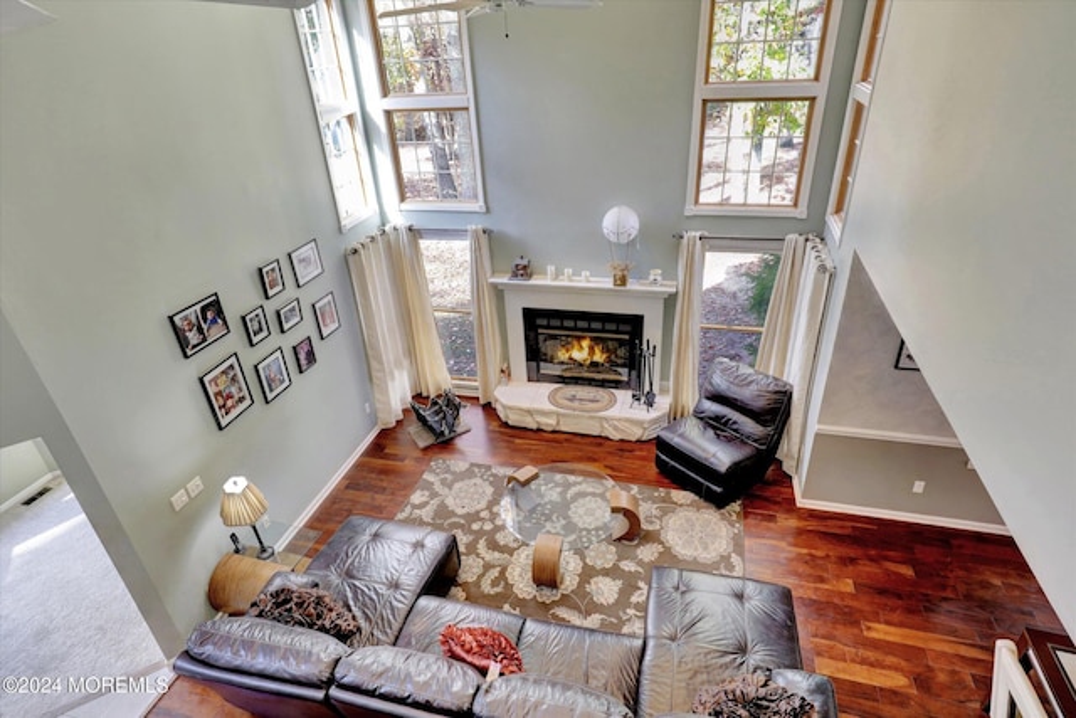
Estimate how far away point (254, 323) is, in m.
4.500
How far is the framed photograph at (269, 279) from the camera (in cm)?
466.4
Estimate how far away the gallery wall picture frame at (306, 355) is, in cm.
516.4
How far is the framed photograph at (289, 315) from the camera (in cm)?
490.2
